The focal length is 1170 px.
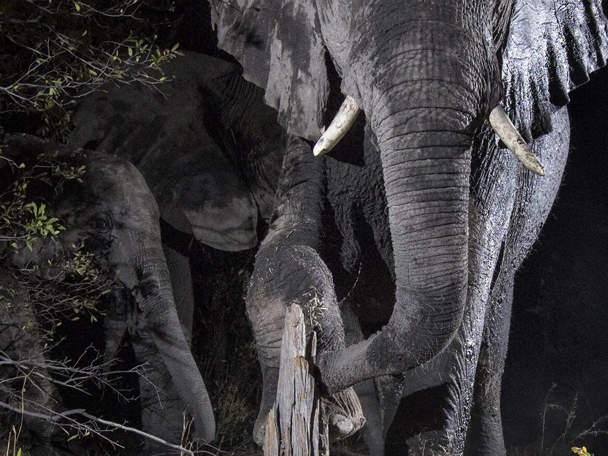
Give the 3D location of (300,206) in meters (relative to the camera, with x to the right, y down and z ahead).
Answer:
(-0.02, -0.11, 5.91)

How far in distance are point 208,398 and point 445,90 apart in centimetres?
343

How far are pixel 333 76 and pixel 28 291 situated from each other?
2842 mm

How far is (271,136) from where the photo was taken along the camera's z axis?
8742mm

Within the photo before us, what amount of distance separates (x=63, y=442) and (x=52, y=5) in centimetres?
275

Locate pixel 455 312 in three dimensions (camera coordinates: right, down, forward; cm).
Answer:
(62, 35, 482)

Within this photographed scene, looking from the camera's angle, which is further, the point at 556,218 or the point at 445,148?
the point at 556,218

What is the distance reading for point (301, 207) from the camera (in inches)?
232

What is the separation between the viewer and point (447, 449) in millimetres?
5316

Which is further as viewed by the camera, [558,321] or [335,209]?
[558,321]

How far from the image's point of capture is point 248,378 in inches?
392

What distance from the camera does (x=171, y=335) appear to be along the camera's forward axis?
792 centimetres

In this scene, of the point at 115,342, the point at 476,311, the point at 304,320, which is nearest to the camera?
the point at 304,320

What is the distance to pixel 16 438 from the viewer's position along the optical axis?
267 inches

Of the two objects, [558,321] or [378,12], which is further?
[558,321]

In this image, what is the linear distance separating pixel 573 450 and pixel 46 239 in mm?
3873

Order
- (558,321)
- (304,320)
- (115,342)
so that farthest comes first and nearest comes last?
(558,321)
(115,342)
(304,320)

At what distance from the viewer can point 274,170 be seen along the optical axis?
28.7 ft

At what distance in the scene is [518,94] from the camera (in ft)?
18.5

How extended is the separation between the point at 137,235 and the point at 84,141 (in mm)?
1514

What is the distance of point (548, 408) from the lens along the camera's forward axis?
11378 mm

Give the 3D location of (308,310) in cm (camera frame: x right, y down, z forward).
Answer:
(2, 35, 495)

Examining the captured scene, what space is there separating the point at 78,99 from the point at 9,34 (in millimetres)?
1969
